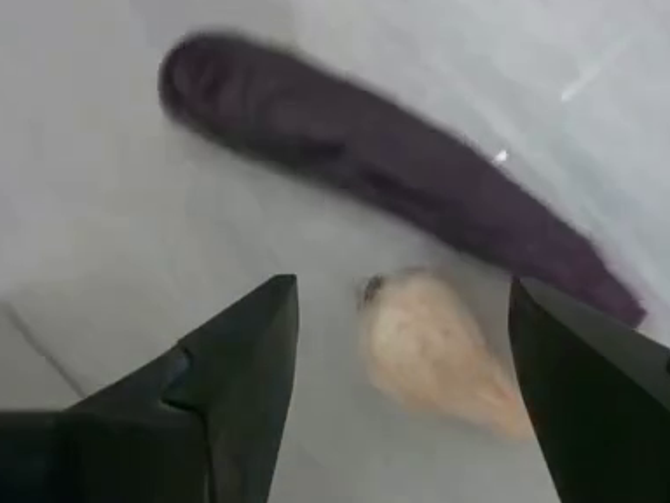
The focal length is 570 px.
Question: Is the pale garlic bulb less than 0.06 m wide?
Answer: yes

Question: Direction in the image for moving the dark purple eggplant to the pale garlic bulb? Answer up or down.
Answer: down

